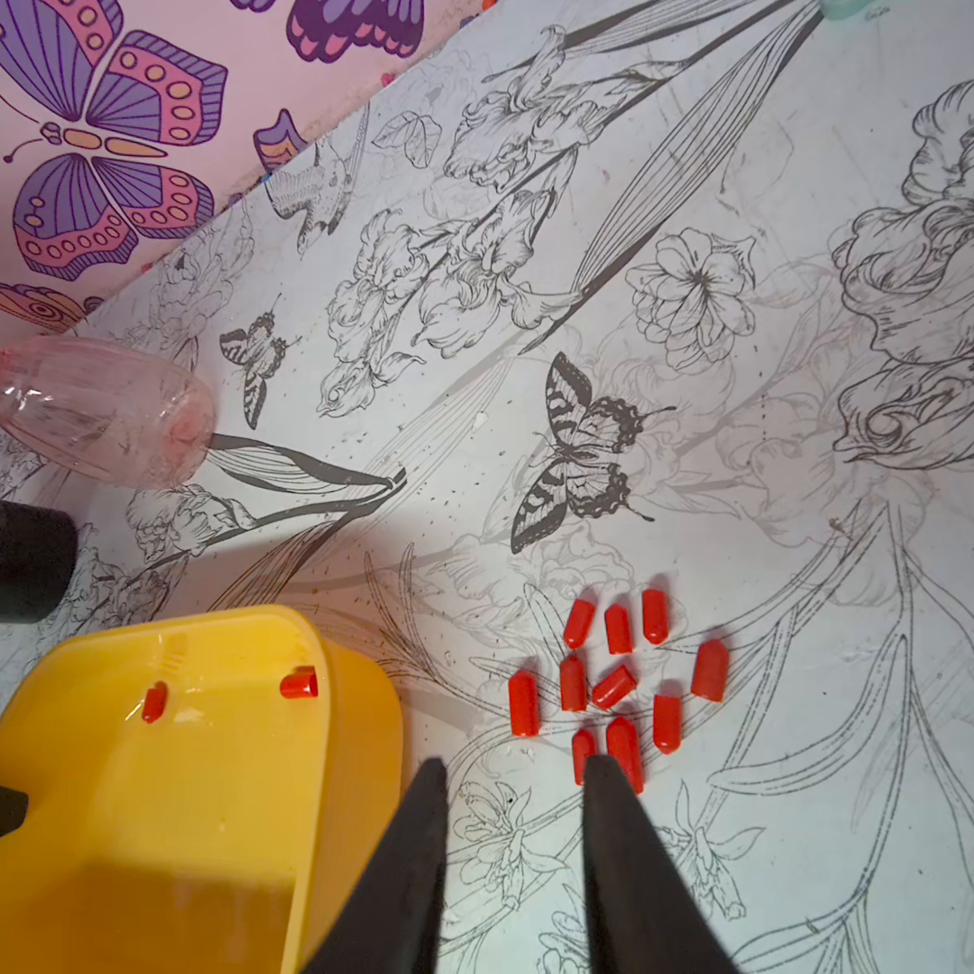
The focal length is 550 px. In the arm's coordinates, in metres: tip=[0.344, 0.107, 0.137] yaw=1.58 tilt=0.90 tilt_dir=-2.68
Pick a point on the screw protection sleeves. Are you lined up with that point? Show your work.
Screw protection sleeves: at (615, 683)
Spot straight below the gripper: (685, 730)
Error right in the picture: about -0.025 m
Error up in the picture: about 0.015 m
Picture right, in the arm's axes = (cos(yaw), sin(yaw)) = (cos(1.58), sin(1.58)) = (-0.009, 1.000)
Picture up, in the arm's axes = (-sin(yaw), cos(yaw)) = (-1.000, -0.009)
Move = error right * picture right + error up * picture up = -0.025 * (-0.009, 1.000) + 0.015 * (-1.000, -0.009) = (-0.015, -0.025) m
Target = tip + move = (0.344, 0.107) + (-0.015, -0.025) = (0.329, 0.082) m
Distance to move = sqrt((-0.015)^2 + (-0.025)^2) = 0.029 m
Lined up (within 0.02 m)? 0.029 >= 0.02, so no
